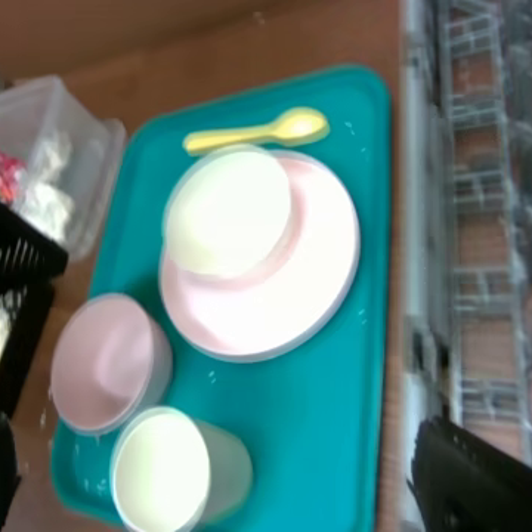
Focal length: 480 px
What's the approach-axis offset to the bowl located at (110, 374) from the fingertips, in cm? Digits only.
29.8
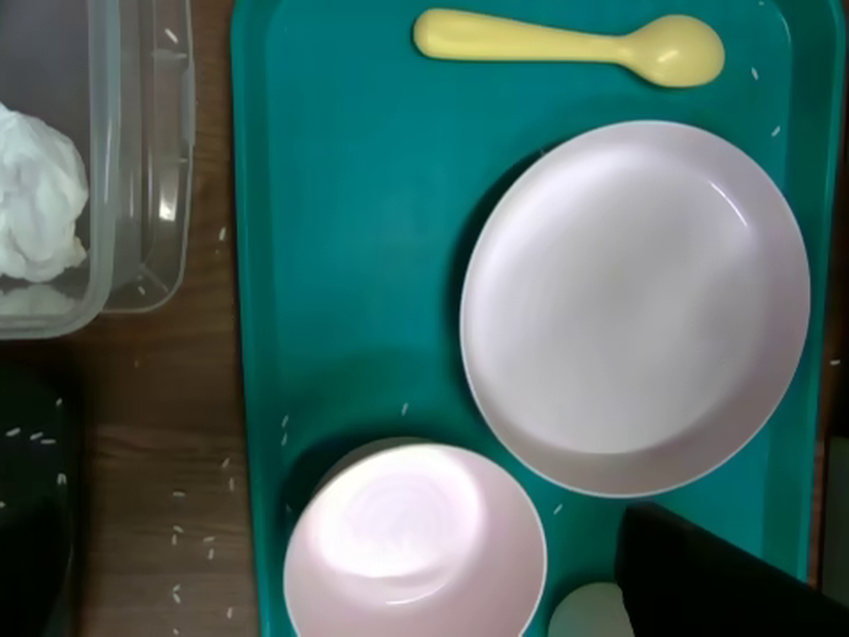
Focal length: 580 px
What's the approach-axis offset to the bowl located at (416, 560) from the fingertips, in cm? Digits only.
14.4
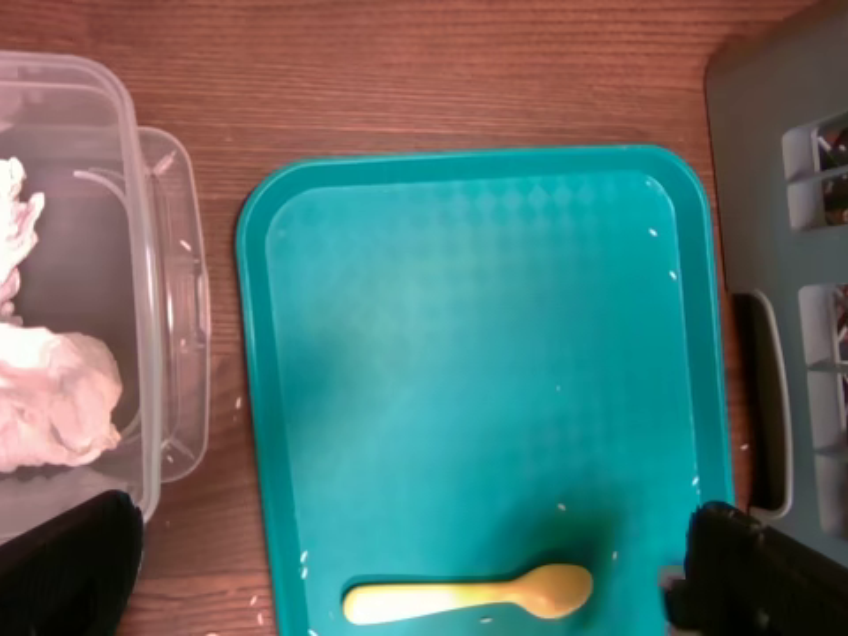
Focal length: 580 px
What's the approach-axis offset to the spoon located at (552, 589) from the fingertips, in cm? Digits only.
18.1
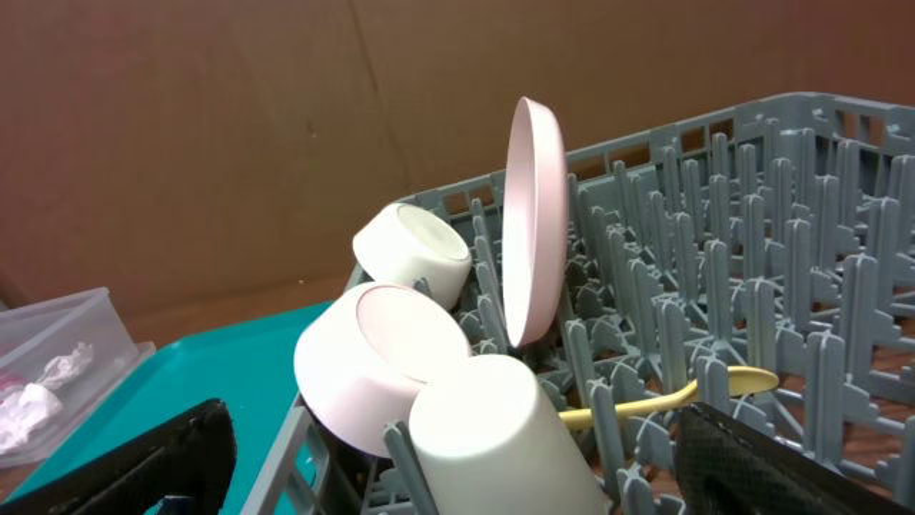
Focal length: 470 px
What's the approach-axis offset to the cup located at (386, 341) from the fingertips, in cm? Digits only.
15.9
